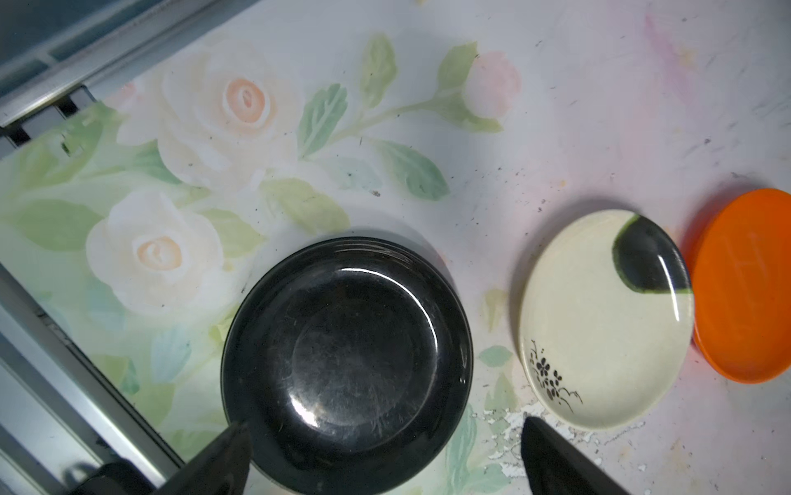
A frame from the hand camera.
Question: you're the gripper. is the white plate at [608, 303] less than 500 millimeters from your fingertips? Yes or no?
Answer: Yes

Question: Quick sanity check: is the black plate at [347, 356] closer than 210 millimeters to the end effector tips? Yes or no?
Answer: Yes

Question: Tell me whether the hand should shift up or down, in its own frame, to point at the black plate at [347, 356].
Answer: Down

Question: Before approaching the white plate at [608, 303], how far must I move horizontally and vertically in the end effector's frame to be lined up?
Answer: Right by 181 millimeters and down by 33 millimeters

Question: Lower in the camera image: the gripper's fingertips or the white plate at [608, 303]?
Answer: The gripper's fingertips

